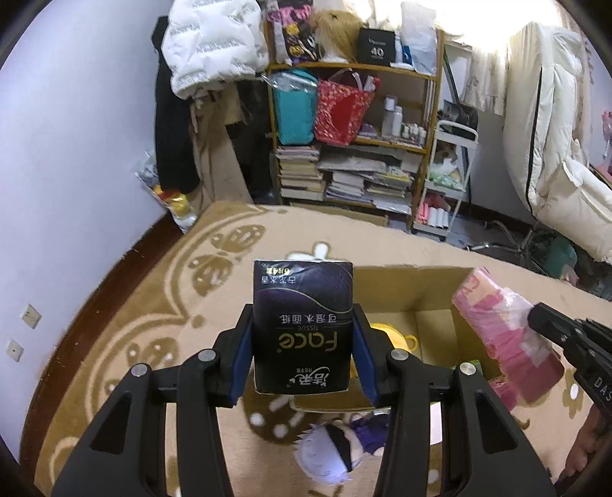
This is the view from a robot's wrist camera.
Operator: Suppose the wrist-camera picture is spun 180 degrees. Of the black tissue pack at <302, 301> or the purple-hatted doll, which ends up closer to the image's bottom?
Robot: the black tissue pack
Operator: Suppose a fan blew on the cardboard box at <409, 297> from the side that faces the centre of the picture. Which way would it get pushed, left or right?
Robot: right
